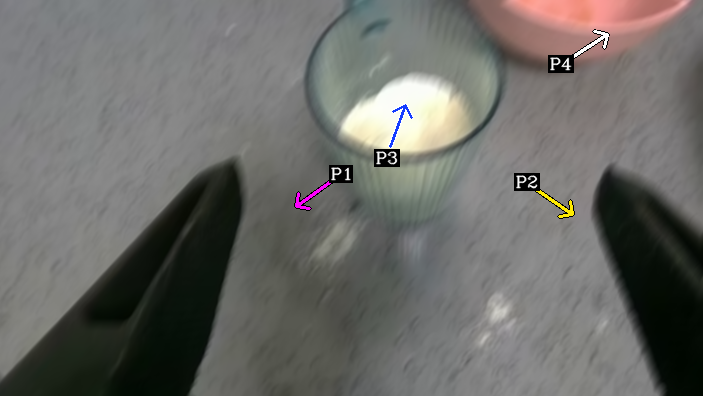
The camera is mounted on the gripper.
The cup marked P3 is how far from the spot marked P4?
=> around 11.3 cm
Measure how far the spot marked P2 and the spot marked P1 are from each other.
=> around 17.0 cm
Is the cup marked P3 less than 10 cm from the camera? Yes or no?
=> no
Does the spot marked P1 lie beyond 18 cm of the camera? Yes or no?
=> yes
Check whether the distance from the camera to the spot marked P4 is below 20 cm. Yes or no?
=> no
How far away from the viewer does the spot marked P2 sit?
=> around 28.1 cm
